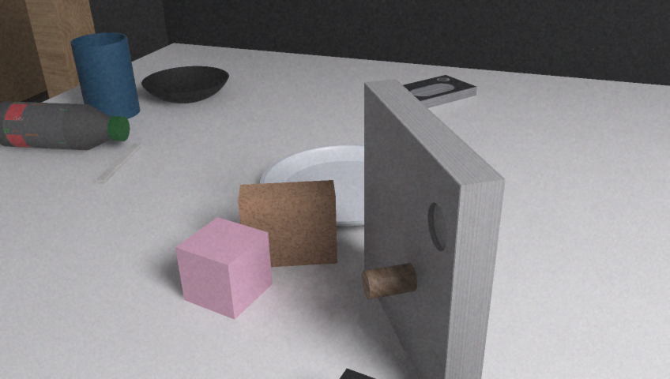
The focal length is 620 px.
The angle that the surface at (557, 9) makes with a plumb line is 0 degrees.
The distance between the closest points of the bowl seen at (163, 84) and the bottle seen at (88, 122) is 11 cm.
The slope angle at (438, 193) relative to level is 90 degrees.
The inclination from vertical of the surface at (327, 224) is 0 degrees.
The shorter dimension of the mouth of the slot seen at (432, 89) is 3 cm.
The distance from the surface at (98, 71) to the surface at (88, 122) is 11 cm.
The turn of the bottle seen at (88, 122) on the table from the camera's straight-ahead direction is 81 degrees.
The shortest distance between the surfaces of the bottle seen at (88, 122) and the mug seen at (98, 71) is 5 cm.
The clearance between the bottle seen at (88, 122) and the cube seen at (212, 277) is 29 cm.
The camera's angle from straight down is 62 degrees.
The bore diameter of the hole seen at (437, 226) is 3 cm.
